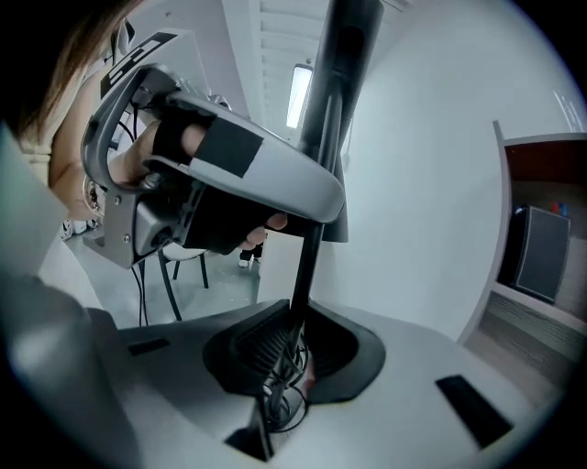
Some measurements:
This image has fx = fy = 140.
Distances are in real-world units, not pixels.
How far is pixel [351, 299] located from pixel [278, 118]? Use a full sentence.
Measured in 3D, the distance from pixel [351, 299] to pixel [278, 118] is 307.0 cm.
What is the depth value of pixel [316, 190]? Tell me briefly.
The z-distance from the camera to pixel [316, 190] is 8.1 cm.
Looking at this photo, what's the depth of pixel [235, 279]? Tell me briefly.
In camera coordinates, pixel [235, 279] has a depth of 135.9 cm.
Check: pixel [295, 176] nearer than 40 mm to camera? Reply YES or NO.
NO
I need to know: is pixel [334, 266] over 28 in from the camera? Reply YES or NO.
YES
